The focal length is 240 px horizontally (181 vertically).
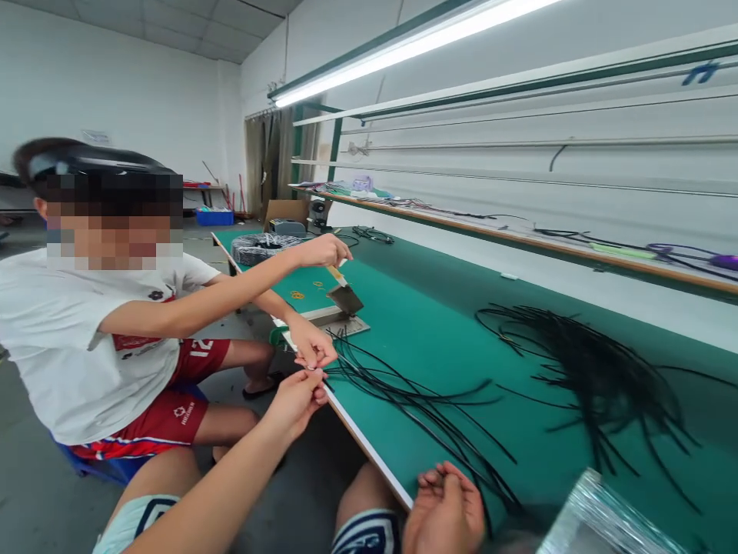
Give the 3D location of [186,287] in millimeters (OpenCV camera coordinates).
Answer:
(-524, 43, 603)

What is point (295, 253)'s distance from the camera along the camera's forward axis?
1.455 feet

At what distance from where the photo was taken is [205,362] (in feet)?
2.52

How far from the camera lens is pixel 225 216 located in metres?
4.32

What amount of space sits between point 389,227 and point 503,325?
54.87 inches

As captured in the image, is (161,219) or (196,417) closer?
(161,219)

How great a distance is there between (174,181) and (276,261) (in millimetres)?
309

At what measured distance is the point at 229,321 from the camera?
1.68 meters

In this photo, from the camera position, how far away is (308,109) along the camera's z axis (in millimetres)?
2179

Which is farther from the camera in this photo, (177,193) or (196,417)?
(196,417)

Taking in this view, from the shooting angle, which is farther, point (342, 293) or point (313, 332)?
point (342, 293)

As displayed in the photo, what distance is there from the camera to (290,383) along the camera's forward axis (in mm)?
377

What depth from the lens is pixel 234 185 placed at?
14.429ft

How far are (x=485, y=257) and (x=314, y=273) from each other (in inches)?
50.06

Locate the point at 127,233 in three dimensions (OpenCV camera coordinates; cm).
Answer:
(-43.9, -10.5, 35.6)

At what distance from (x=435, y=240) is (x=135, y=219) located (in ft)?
5.86

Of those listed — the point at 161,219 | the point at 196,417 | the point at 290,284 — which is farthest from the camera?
the point at 290,284

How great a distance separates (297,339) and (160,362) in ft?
1.77

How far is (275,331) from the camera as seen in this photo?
0.62 m

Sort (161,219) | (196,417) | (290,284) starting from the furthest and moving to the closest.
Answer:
(290,284), (196,417), (161,219)

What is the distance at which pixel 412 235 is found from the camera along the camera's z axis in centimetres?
194.6

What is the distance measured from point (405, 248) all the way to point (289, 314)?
1.28 meters

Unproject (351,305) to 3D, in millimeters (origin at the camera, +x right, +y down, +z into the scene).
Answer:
(-55, 107, 691)
